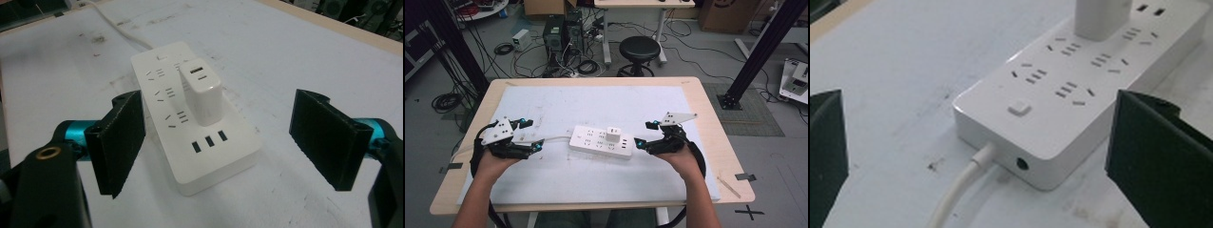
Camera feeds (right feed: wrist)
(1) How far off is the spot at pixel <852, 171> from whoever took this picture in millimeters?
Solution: 261 mm
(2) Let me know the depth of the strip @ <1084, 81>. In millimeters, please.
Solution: 273 mm
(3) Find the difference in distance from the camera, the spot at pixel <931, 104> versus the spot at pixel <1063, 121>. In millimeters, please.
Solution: 66 mm
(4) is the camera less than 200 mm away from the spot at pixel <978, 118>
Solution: No
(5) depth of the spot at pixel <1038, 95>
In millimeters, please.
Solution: 265 mm
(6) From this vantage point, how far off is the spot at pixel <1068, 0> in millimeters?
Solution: 424 mm
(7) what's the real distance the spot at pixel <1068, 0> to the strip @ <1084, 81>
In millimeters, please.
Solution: 182 mm
